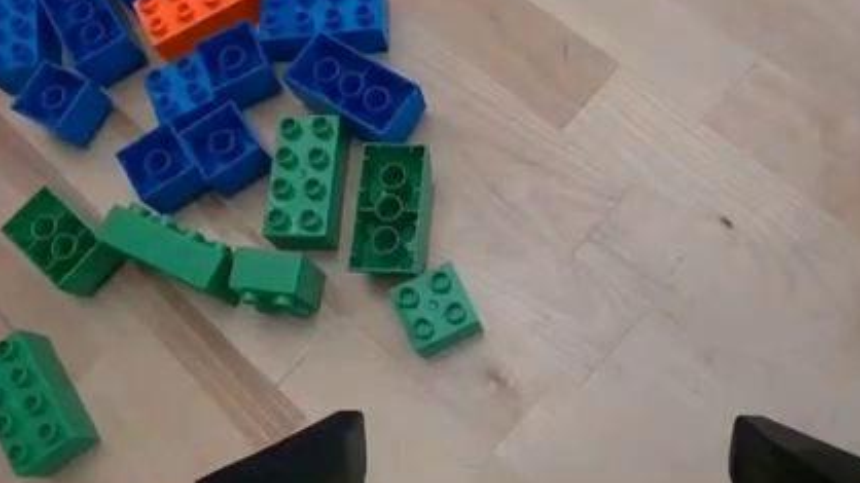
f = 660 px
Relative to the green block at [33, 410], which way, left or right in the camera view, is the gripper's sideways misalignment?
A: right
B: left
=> A
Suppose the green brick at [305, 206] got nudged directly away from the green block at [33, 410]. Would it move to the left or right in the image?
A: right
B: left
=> A
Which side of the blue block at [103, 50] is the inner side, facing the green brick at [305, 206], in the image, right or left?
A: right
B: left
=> A
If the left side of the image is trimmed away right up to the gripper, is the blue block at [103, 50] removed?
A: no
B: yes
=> B
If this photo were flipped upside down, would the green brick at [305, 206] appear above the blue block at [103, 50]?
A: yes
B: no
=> A
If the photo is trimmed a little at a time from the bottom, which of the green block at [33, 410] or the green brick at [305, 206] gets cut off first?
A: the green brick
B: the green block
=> B
